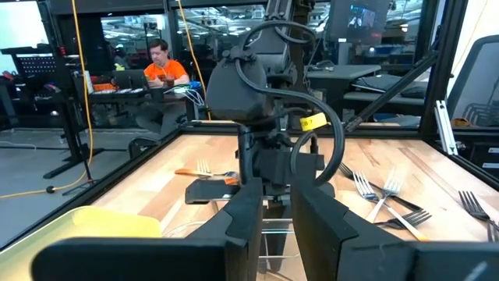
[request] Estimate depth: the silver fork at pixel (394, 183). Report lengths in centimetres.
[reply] 46.9
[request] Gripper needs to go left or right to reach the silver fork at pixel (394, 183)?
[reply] right
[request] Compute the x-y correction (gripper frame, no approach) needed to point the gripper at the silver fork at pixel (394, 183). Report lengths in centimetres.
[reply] right 25.5 and down 17.6
